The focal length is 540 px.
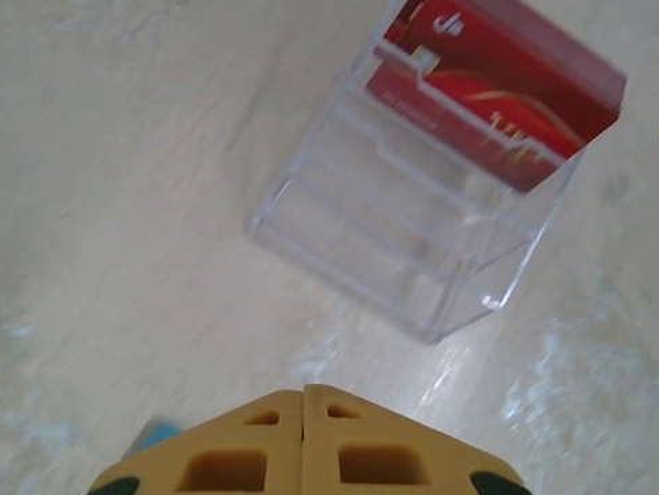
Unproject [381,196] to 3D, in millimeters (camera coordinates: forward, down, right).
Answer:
(265, -25, 25)

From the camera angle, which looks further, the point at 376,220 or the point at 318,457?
the point at 376,220

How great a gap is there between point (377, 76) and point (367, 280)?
94mm

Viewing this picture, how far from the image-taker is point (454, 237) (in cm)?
27.3

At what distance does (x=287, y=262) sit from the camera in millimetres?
245

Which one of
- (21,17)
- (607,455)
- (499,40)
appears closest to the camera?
(499,40)

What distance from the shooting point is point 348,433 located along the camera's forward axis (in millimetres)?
75

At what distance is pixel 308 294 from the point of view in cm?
24.7

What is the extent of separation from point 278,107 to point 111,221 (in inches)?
3.73

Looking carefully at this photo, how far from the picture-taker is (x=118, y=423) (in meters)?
0.215

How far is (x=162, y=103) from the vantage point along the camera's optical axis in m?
0.238

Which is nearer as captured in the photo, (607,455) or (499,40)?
(499,40)

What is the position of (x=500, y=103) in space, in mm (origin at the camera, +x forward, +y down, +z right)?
(221, -59, 70)

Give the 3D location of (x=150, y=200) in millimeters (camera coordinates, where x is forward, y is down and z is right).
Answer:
(231, -21, -79)

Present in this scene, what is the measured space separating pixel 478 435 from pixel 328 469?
21.6cm

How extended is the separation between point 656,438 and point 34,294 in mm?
311

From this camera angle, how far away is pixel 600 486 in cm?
27.7

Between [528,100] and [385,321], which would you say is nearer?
[528,100]

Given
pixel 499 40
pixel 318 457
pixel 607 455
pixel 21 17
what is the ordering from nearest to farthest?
pixel 318 457 < pixel 499 40 < pixel 21 17 < pixel 607 455

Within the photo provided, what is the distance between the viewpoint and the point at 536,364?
0.909 feet

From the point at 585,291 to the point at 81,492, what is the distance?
258 mm

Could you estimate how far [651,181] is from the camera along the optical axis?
31.8cm
